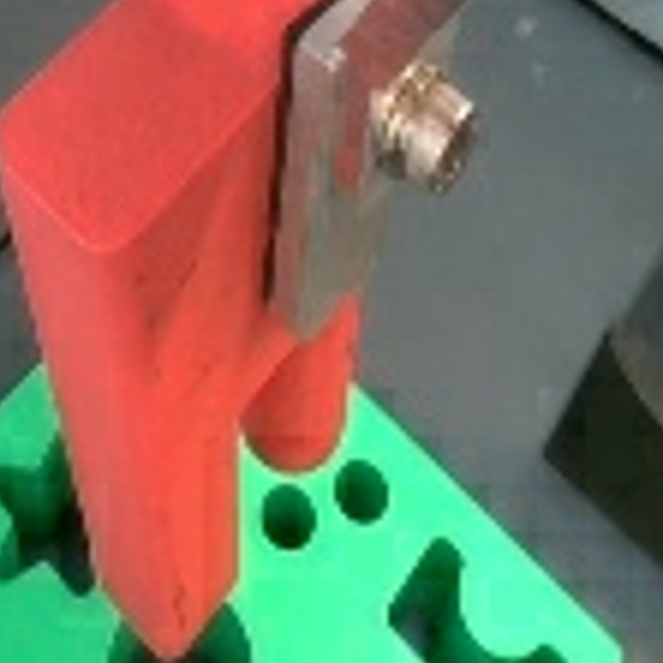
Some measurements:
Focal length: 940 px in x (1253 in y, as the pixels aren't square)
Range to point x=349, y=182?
About 12.9 centimeters

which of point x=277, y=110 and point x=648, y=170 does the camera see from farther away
Point x=648, y=170

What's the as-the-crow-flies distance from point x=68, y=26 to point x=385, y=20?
About 39.2 centimeters

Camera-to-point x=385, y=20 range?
About 12.2 centimeters

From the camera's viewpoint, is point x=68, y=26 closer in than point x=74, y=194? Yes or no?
No

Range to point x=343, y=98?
About 12.2 centimeters

